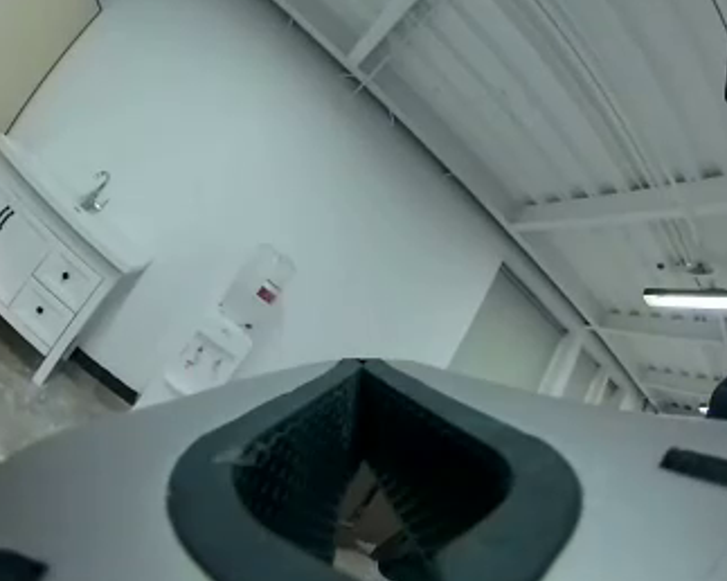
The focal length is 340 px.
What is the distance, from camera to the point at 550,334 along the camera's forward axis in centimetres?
368.4

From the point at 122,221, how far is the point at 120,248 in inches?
14.39

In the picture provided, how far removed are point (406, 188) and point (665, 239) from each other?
2056 mm

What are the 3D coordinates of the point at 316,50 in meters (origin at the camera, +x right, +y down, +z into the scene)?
(-0.364, -1.782, 2.115)

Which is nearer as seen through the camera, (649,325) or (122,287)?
(122,287)

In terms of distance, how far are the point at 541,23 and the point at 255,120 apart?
72.99 inches

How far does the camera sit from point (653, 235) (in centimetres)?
211.6

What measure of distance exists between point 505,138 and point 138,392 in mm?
3020

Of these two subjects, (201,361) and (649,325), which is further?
(649,325)

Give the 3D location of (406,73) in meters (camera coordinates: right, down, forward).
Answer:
(0.324, -1.561, 2.117)

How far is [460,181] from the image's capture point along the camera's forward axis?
9.073 feet

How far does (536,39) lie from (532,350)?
3.067 meters

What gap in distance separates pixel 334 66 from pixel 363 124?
20.57 inches

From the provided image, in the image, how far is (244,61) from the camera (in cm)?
192.2

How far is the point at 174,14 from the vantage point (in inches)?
65.32

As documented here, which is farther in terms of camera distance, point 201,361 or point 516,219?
point 516,219

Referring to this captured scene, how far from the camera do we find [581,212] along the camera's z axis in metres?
2.202

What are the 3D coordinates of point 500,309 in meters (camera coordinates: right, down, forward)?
(1.321, 0.220, 3.239)

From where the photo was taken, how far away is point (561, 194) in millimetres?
2365

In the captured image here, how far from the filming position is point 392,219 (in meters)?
2.537

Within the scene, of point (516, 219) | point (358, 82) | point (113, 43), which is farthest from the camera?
point (516, 219)

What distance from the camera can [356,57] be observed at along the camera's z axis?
1968 millimetres

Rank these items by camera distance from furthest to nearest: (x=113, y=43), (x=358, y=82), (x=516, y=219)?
(x=516, y=219) > (x=358, y=82) > (x=113, y=43)
